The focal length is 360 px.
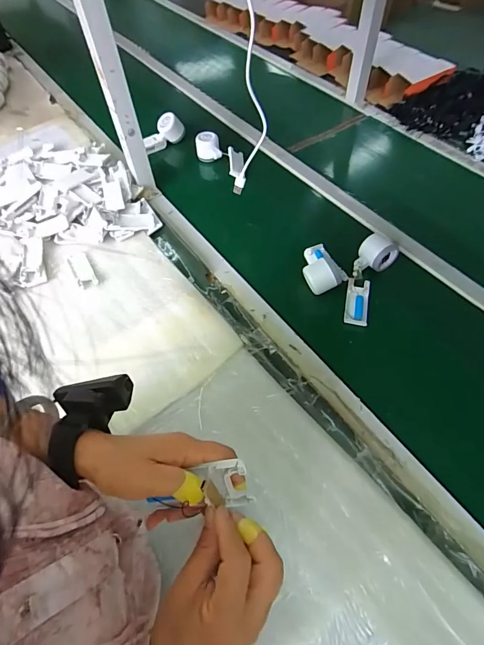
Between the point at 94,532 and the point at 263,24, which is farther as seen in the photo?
the point at 263,24

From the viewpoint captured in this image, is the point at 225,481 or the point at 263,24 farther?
the point at 263,24

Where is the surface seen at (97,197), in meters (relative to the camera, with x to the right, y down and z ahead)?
(-0.322, -0.280, 0.808)

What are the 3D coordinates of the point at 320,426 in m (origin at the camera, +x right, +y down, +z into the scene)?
(0.118, 0.157, 0.547)

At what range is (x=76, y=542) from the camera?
26.3 centimetres

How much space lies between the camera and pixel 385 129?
1.011 metres

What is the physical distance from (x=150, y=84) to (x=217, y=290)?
962mm

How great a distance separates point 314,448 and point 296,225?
1.588 ft

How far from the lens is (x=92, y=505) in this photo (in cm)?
30.1

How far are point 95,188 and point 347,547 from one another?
0.836m

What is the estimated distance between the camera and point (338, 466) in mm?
509

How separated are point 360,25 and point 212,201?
0.896 m

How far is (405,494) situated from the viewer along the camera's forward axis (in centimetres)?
48.9

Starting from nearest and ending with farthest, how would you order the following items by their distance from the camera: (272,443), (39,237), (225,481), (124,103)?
1. (225,481)
2. (272,443)
3. (124,103)
4. (39,237)

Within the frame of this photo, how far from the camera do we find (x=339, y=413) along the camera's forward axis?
55.5 cm

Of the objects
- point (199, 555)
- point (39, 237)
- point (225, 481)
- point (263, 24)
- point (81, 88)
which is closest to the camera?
point (199, 555)

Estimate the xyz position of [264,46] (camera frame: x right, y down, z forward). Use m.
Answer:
(0.086, -1.038, 1.359)

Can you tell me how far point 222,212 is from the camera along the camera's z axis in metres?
0.846

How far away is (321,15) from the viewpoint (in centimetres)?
132.3

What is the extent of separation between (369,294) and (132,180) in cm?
59.5

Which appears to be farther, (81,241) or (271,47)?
(271,47)

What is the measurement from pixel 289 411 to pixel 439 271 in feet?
1.361

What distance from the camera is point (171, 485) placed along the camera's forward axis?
27.9 centimetres
